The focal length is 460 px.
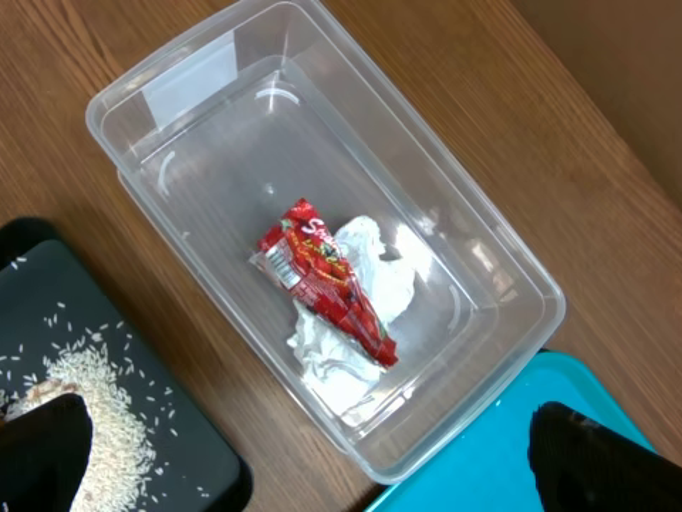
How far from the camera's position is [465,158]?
45.7 centimetres

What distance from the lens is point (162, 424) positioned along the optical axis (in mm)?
356

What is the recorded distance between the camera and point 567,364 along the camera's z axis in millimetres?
432

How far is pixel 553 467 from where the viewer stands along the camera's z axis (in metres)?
0.090

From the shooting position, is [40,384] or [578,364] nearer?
[40,384]

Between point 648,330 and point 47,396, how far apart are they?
1.784 feet

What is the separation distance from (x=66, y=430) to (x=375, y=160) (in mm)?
367

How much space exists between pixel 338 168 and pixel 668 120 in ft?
1.038

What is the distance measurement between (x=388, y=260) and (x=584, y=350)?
0.209m

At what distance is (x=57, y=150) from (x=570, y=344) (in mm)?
494

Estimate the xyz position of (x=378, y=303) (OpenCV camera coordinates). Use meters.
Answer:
(0.030, 0.039, 0.378)

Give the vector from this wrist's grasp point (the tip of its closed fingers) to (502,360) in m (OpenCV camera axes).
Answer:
(0.120, 0.039, 0.236)

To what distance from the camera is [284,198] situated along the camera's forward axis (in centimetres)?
40.8

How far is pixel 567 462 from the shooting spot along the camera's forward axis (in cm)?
8.5

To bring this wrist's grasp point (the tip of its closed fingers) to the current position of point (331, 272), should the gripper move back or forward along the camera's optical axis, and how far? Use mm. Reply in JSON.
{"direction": "forward", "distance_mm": 239}

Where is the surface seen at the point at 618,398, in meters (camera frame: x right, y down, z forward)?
(0.262, 0.135, 0.448)

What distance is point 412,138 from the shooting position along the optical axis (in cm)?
34.7

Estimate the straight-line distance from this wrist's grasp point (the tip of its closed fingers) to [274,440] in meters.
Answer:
0.308

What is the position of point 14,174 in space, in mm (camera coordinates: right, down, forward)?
(-272, -68, 366)

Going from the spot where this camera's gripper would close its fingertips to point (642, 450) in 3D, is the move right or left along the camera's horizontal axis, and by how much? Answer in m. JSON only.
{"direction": "right", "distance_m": 0.054}

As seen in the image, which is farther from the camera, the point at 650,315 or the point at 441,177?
the point at 650,315

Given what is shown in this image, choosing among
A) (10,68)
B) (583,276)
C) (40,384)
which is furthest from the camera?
(583,276)

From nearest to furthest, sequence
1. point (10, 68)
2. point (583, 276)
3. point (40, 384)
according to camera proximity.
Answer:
point (40, 384)
point (10, 68)
point (583, 276)

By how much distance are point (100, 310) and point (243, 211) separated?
0.142 meters

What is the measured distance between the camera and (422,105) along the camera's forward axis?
1.499ft

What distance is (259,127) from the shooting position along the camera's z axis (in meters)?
0.412

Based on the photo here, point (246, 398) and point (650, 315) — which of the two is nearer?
point (246, 398)
